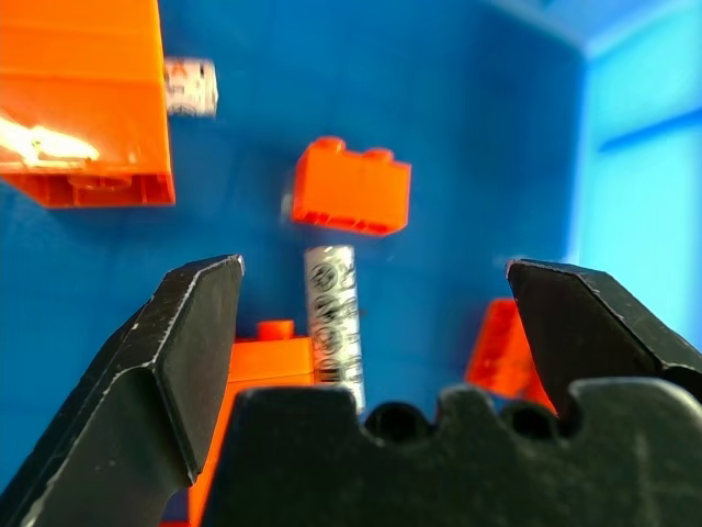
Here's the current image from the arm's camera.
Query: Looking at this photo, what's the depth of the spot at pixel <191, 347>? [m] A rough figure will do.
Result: 0.07 metres
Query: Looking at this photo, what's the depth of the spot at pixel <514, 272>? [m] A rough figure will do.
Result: 0.11 metres
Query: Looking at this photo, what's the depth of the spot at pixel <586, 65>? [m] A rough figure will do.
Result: 0.17 metres
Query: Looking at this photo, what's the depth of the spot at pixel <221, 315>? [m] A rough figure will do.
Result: 0.09 metres
